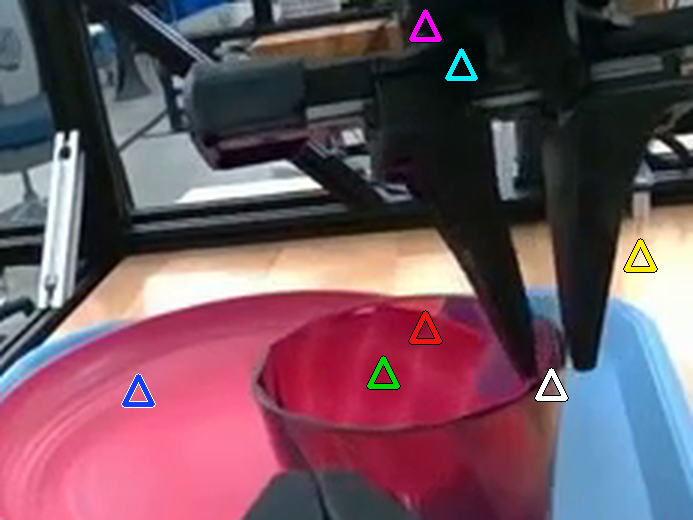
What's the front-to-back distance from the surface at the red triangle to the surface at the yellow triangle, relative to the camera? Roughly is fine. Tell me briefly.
Something like 336 mm.
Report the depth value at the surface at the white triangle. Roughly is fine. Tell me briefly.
258 mm from the camera.
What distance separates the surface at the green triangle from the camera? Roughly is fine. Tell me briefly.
Approximately 304 mm.
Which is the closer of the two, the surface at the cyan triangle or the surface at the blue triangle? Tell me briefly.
That would be the surface at the cyan triangle.
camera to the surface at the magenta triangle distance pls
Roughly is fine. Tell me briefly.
It's roughly 275 mm from the lens.
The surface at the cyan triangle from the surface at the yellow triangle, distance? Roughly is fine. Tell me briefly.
About 405 mm apart.
